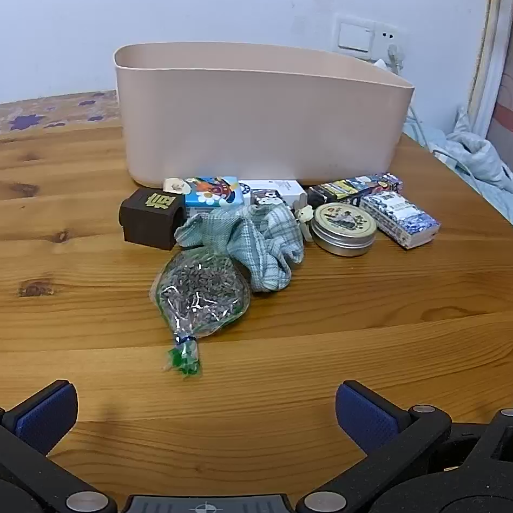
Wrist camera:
Please determine how far apart the small dark brown box @ (150, 218) and the crumpled green checked cloth @ (251, 242) are.
=> Somewhere around 8.1 centimetres.
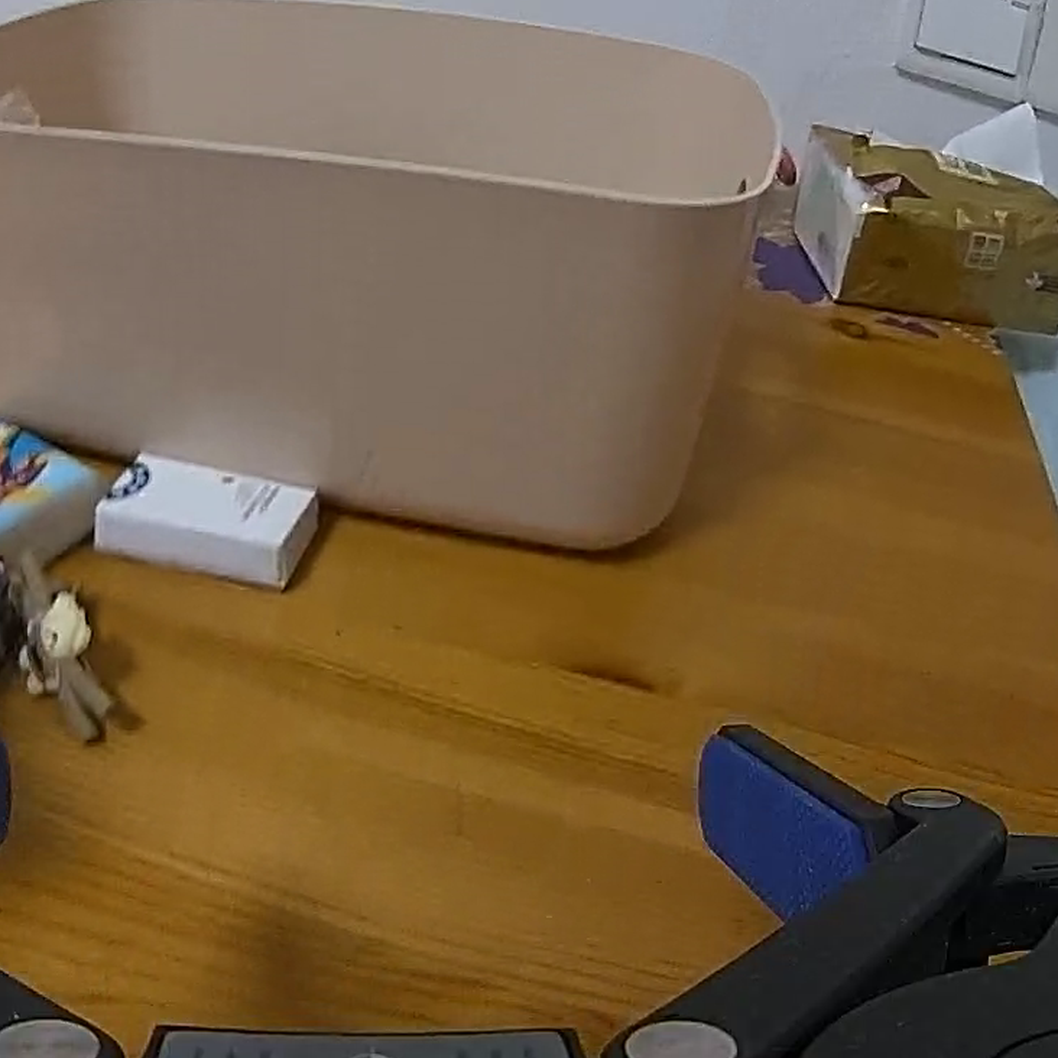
Please determine how far apart the white box @ (207, 518) and the beige plastic bin @ (323, 323) are.
=> Somewhere around 6.6 centimetres.
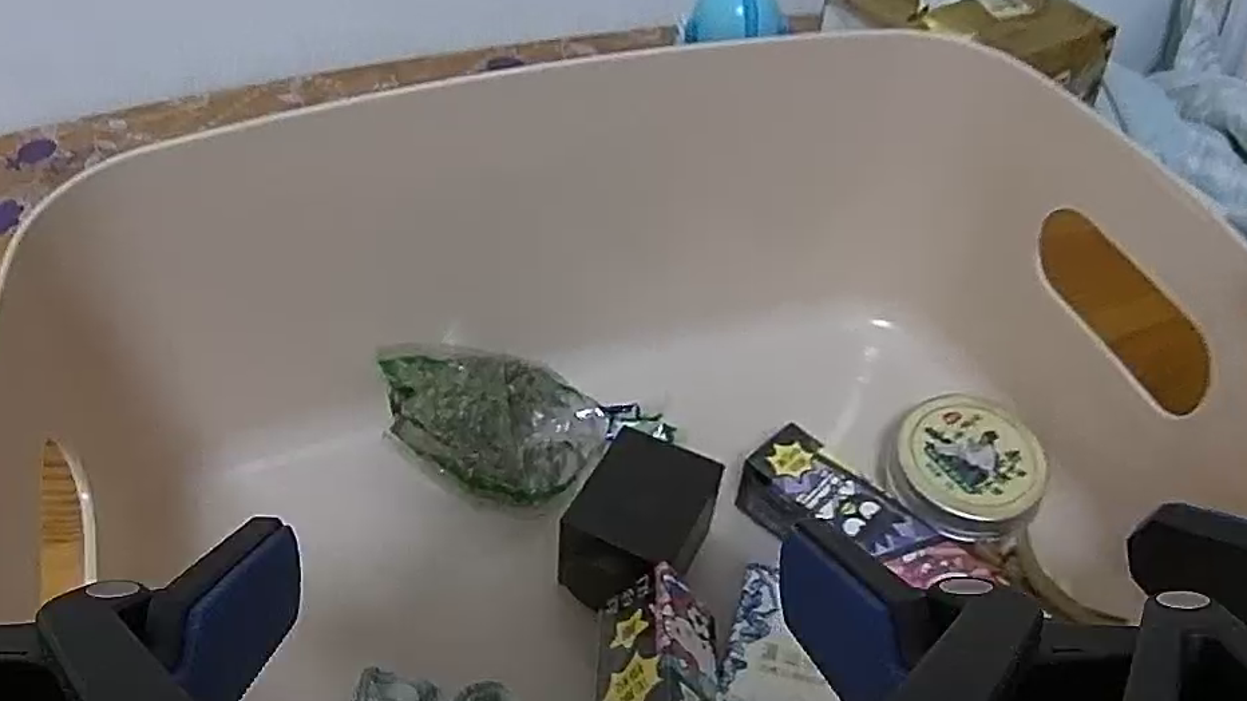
Please determine how far apart the blue-white packet @ (765, 665) and the beige plastic basket @ (679, 118) are.
=> Somewhere around 15.6 centimetres.
